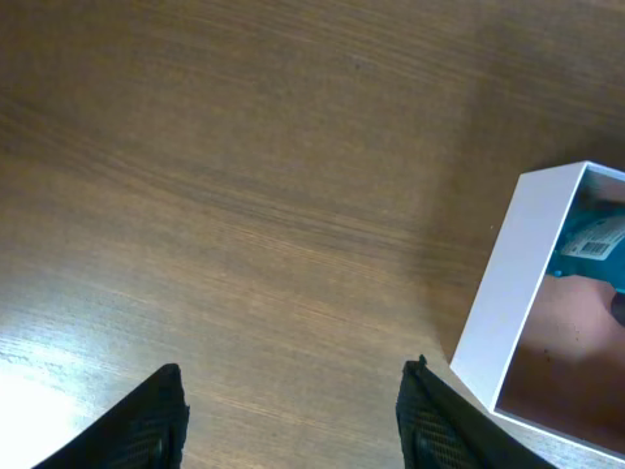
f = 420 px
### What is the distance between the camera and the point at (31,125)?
39.6 centimeters

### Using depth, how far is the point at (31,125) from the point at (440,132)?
38.9 centimeters

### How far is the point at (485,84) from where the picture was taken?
38.8 centimeters

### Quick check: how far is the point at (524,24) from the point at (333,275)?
28.5 centimeters

